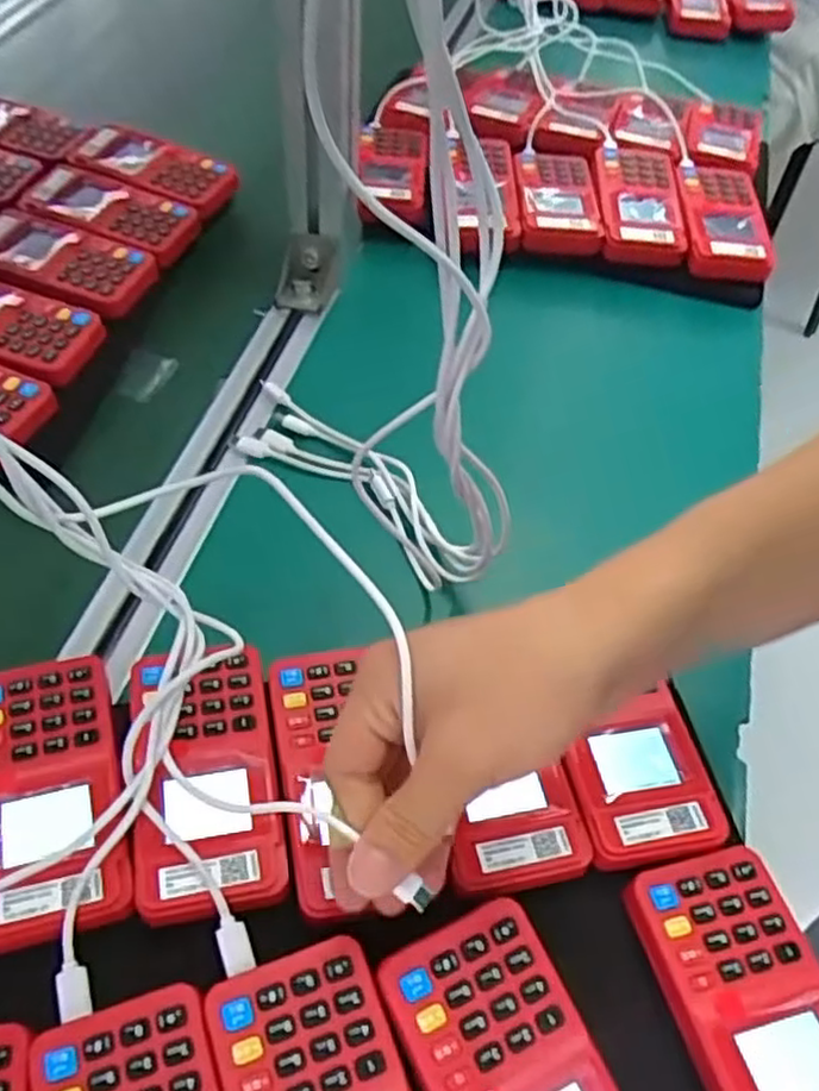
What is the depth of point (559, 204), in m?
0.620
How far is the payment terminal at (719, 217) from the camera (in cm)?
62.8
